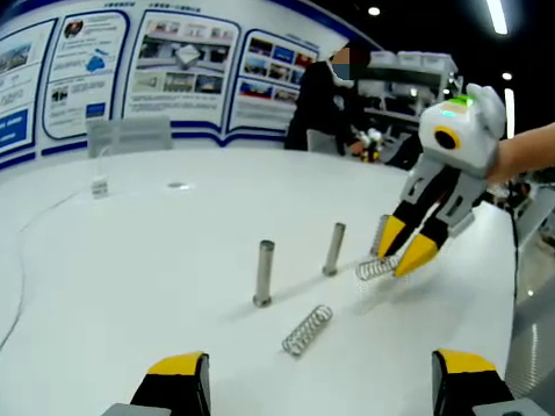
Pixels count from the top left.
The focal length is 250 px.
Estimate the distance between the camera and the point at 223,170. 68.4 centimeters
Length of the straight line joining the point at 156,65 and the point at 155,252? 209.3 centimeters
Distance, the point at 203,381 to the point at 223,170? 64.0 centimeters
Using depth, how far is the point at 347,321 from the point at 275,100? 260.5 centimeters
Work out how far the point at 275,100 is from the camera's viewpoint. 247.2 centimeters
distance from camera to the point at 388,331? 17.8 centimeters
Is the camera closer to the point at 347,321 than to the point at 156,65? yep
Please tell me whether the point at 155,252 or the point at 203,381 is farther from the camera. the point at 155,252
